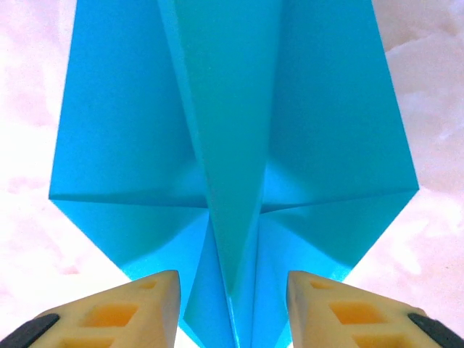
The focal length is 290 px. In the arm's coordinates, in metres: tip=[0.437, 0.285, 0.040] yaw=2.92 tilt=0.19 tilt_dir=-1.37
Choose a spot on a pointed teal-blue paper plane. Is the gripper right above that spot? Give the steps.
Pointed teal-blue paper plane: at (164, 180)
Where the gripper would land: (234, 283)
Offset right in the picture ≈ -0.022 m
Offset up in the picture ≈ 0.033 m
Picture right, in the arm's axes = (cos(yaw), sin(yaw)) = (cos(2.92), sin(2.92)) = (-0.976, 0.220)
Picture up, in the arm's axes = (-sin(yaw), cos(yaw)) = (-0.220, -0.976)
Move = offset right × picture right + offset up × picture up = -0.022 × (-0.976, 0.220) + 0.033 × (-0.220, -0.976) = (0.014, -0.037) m
Goal = tip + move = (0.437, 0.285) + (0.014, -0.037) = (0.451, 0.248) m
Distance to move = √(0.014² + (-0.037)²) = 0.040 m
Lined up (within 0.02 m)? 0.040 ≥ 0.02, so no
